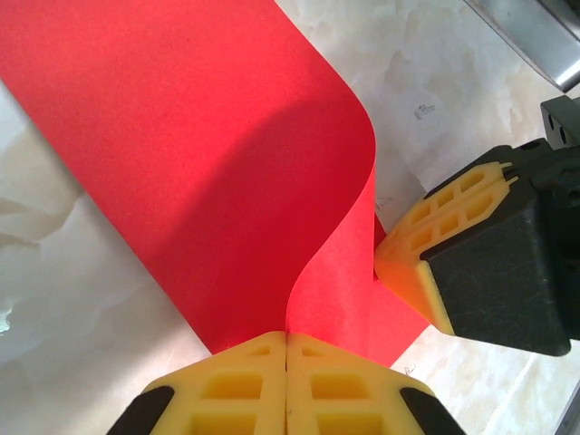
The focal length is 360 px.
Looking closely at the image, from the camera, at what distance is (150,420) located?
0.054 meters

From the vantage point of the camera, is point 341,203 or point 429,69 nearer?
point 341,203

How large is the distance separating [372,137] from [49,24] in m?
0.125

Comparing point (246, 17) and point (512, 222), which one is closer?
point (512, 222)

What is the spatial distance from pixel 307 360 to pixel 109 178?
0.084 m

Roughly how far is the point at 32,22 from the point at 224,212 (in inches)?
3.19

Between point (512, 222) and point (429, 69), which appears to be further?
point (429, 69)

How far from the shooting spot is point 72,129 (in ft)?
0.356

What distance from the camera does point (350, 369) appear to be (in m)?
0.070

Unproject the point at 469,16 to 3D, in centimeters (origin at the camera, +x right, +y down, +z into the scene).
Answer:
(10.2, -11.2, 19.3)

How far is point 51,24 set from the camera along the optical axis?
10.7 cm

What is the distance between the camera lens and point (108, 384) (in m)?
0.114

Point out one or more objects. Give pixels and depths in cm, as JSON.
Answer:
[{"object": "paper", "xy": [182, 153], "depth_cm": 12.4}]

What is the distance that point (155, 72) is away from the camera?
12.1 centimetres

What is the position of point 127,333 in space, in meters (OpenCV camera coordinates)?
(-0.051, 0.037, 0.116)

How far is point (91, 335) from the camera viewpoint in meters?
0.112

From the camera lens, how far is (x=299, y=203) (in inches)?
5.64

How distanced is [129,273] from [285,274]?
0.183ft
